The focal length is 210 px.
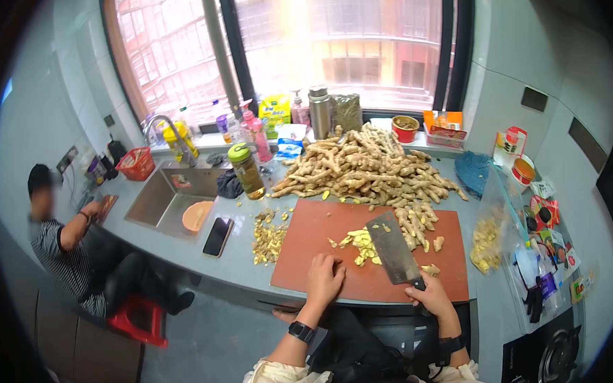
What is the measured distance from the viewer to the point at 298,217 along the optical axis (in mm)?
661

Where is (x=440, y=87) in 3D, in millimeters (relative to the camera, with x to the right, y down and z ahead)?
(555, -432, 683)

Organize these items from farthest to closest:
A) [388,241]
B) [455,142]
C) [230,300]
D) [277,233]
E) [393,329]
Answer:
1. [230,300]
2. [393,329]
3. [455,142]
4. [277,233]
5. [388,241]

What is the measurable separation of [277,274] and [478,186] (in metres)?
0.778

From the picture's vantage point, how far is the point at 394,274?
463mm

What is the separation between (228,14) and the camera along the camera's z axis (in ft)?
1.957

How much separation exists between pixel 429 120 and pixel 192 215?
120.8 centimetres

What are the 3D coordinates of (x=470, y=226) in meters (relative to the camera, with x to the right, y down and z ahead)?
(0.509, 0.116, 0.519)

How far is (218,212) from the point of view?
731mm

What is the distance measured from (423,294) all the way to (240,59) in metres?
1.051

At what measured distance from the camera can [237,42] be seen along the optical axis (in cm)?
70.7

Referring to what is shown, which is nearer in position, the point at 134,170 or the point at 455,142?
the point at 455,142

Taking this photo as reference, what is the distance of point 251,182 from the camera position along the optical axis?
27.68 inches

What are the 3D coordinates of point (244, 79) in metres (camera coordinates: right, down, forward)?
(-0.285, -0.500, 0.837)

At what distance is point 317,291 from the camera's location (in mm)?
451

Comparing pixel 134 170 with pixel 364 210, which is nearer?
pixel 364 210

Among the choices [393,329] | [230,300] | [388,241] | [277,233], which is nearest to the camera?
[388,241]

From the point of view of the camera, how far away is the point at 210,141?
3.417 ft

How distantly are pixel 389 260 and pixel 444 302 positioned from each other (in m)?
0.178

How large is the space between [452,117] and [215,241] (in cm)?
106.2

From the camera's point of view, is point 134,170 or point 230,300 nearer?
point 134,170

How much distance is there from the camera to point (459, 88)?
0.656 meters

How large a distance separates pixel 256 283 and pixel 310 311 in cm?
18.9
